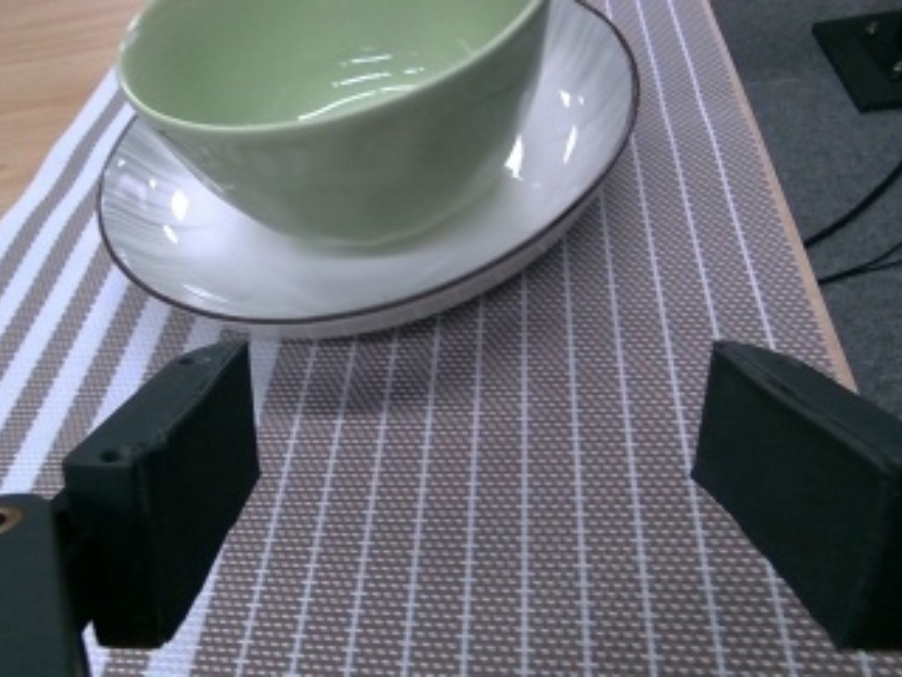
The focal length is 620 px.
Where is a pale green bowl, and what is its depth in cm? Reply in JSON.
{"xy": [342, 142], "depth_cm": 13.3}
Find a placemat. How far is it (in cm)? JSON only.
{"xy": [480, 531], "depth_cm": 14.5}
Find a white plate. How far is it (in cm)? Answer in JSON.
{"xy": [286, 289], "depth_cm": 19.6}
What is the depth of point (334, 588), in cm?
14.5
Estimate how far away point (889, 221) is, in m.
0.971
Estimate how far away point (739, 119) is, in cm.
21.0
